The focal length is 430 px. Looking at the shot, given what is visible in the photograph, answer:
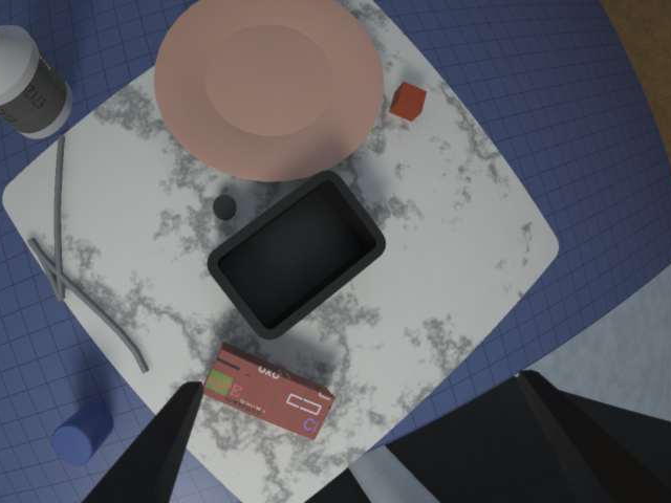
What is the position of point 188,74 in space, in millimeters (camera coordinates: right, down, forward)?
(-117, -142, 307)

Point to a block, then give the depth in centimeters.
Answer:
(408,102), 33.5 centimeters

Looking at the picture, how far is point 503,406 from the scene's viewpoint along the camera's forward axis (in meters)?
0.94

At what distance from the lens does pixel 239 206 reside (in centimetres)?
32.0

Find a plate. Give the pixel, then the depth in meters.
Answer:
[268,86], 0.327 meters

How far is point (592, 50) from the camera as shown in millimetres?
430

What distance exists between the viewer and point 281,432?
31.5cm

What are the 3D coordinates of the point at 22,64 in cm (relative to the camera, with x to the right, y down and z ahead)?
(-20.0, -12.2, 20.4)

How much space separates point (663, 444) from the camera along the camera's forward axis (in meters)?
0.52

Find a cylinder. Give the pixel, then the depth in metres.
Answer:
[83, 434], 0.229 metres

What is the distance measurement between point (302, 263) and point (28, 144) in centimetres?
25.3

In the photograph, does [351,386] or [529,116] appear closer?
[351,386]

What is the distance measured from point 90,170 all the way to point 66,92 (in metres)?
0.07

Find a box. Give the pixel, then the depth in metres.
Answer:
[267,392], 0.283 metres

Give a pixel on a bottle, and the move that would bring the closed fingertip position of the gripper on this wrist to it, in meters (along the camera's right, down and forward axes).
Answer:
(12, 77), offset (-0.212, -0.145, 0.102)

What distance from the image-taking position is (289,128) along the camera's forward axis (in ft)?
1.08

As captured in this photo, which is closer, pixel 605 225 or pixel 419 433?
pixel 605 225

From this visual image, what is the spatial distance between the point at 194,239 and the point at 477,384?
0.893ft

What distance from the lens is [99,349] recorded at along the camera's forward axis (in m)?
0.29

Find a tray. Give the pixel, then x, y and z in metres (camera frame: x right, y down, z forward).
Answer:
[296, 255], at (-0.030, 0.003, 0.324)

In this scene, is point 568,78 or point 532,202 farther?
point 568,78

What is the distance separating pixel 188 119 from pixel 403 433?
0.31m

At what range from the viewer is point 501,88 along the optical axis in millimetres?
387
